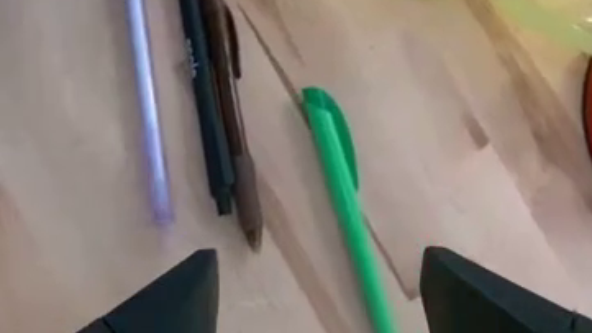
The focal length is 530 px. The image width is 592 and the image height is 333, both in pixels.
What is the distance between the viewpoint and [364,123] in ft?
0.89

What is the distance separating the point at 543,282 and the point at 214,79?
20.3cm

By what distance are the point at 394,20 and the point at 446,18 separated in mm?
33

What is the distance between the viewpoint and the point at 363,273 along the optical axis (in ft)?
0.84

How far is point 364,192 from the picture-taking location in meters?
0.27

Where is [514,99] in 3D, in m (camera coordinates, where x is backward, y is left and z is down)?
(-0.302, -0.122, -0.037)

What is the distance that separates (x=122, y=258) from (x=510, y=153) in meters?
0.21

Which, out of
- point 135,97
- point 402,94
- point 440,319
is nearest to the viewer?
point 440,319

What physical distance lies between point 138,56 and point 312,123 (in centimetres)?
8.7

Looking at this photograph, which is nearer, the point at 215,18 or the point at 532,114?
the point at 215,18

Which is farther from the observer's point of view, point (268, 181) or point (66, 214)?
point (268, 181)

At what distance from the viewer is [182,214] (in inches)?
9.36

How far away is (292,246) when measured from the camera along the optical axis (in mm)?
249

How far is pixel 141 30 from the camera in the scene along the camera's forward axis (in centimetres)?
24.8

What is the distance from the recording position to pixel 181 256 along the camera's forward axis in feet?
0.77

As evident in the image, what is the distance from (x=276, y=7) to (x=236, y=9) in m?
0.02

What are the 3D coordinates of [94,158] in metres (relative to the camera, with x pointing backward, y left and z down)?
(-0.231, 0.088, -0.003)

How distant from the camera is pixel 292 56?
0.880 ft

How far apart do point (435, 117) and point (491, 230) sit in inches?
2.62

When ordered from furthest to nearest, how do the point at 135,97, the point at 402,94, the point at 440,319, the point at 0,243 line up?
the point at 402,94 → the point at 135,97 → the point at 0,243 → the point at 440,319

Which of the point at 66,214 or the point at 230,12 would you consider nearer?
the point at 66,214

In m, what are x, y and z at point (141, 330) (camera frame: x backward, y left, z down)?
(-0.070, 0.021, 0.022)

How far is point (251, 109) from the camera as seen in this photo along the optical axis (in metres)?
0.26
